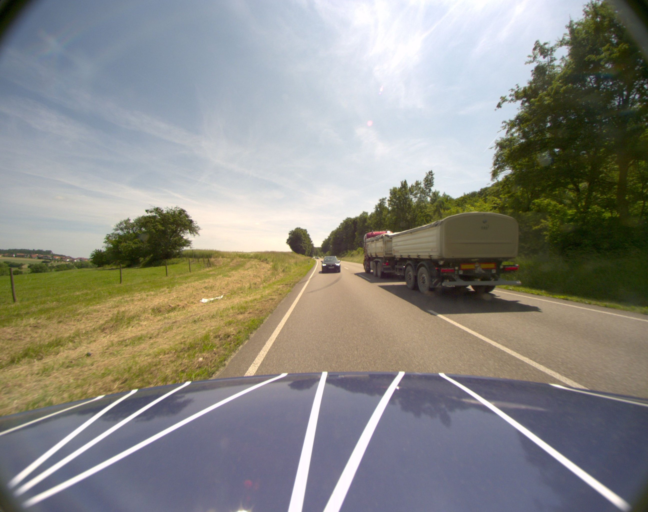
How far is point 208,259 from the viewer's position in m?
30.3

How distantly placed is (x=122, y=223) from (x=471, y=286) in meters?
63.0

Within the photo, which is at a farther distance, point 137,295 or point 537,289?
point 137,295

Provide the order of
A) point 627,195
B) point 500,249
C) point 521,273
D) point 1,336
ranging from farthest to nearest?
1. point 627,195
2. point 1,336
3. point 521,273
4. point 500,249

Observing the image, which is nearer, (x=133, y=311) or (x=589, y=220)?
(x=589, y=220)

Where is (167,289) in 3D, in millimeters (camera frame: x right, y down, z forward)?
(-8547, 1677, 12336)

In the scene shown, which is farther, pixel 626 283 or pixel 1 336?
pixel 626 283

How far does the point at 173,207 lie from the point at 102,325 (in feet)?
156

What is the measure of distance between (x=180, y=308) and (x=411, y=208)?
5197 cm

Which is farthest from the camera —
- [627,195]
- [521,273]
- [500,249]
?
[627,195]

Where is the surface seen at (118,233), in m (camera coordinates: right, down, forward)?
(-43.84, -5.37, 48.14)

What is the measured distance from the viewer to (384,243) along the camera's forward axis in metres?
13.3

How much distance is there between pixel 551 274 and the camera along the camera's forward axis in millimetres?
5350

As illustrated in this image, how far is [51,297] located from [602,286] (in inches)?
921

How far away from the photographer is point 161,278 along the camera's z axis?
17200 mm

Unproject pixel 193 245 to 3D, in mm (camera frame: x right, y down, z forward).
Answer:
(-25852, -2517, 44582)

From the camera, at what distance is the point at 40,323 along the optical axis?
7.17 m

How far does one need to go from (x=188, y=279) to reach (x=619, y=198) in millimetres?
25594

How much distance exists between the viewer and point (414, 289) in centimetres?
1031

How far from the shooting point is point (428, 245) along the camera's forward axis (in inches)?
300

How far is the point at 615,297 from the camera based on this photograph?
8.08 m

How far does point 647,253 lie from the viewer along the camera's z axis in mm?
9481

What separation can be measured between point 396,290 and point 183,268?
27100 mm
